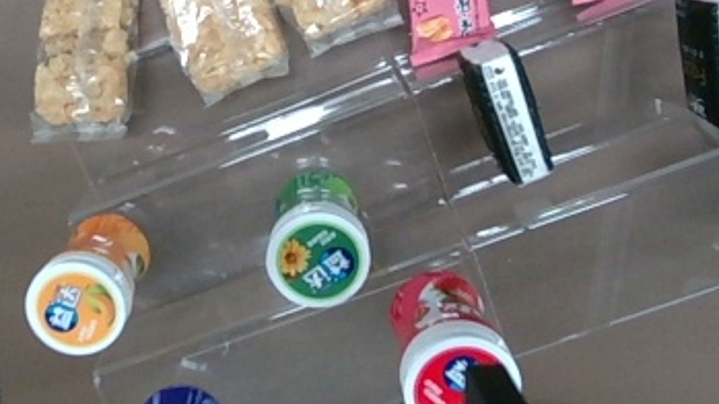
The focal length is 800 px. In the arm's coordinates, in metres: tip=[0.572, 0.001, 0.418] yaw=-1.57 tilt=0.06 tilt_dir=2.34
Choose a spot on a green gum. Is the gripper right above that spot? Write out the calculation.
Green gum: pixel (316, 238)
Where the gripper would land: (304, 74)
Error right in the image ≈ 0.010 m
Error up in the image ≈ -0.066 m
Image right, in the arm's axes = (cos(yaw), sin(yaw)) = (cos(-1.57), sin(-1.57)) = (0.001, -1.000)
Image up, in the arm's axes = (-sin(yaw), cos(yaw)) = (1.000, 0.001)
Move = error right × image right + error up × image up = 0.010 × (0.001, -1.000) + (-0.066) × (1.000, 0.001) = (-0.066, -0.010) m
Target = tip + move = (0.572, 0.001) + (-0.066, -0.010) = (0.506, -0.009) m
Length of the move = √((-0.066)² + (-0.010)²) = 0.067 m
Lined up (within 0.02 m)? 0.067 ≥ 0.02, so no
